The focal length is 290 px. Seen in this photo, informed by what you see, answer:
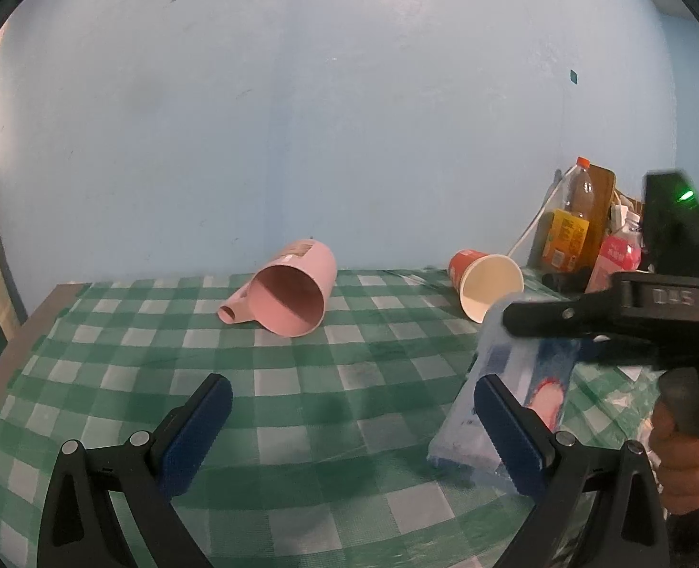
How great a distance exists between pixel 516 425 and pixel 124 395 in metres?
0.254

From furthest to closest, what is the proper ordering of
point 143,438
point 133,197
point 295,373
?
point 133,197 > point 295,373 > point 143,438

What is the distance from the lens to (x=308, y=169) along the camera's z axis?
1.169 ft

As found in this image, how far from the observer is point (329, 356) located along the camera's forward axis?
260mm

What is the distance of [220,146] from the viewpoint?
30.8cm

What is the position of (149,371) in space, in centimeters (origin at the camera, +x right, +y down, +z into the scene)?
(-17.2, 7.3, 20.1)

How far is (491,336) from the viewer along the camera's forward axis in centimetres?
15.0

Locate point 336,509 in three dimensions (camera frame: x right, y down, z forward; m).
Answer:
(-0.007, 0.129, 0.132)

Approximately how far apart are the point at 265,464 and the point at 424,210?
398mm

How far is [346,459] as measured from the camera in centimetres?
16.5

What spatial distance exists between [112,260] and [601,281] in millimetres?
791

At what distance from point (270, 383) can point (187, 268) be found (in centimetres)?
23.9

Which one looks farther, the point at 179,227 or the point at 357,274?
the point at 357,274

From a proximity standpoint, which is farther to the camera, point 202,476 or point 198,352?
point 198,352

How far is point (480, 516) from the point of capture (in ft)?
0.412

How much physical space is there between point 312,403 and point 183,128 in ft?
1.111

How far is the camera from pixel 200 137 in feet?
0.964

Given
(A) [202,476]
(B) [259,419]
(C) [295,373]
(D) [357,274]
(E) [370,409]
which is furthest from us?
(D) [357,274]

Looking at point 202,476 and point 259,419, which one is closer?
point 202,476

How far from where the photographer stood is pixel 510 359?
13.6 cm

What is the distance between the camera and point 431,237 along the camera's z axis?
0.461m

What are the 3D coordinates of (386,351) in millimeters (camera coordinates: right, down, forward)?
(36, 65, 275)

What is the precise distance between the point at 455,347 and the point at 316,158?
0.926 ft
